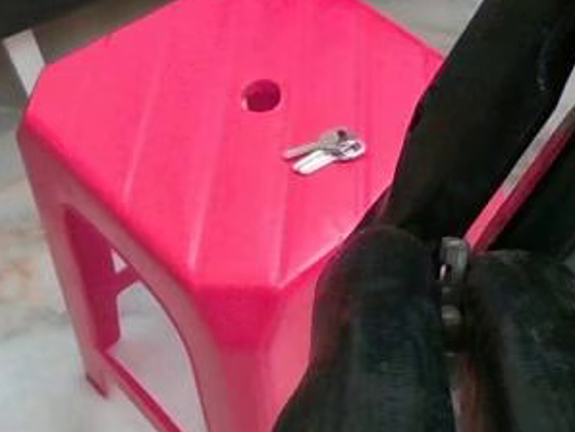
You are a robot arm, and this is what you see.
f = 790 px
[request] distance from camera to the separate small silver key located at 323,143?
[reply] 50.9 cm or so.
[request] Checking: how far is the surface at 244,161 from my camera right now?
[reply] I'd estimate 50.6 cm.
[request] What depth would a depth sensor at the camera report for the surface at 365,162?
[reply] I'd say 49.9 cm.
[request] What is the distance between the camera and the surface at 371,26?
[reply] Somewhere near 57.9 cm.
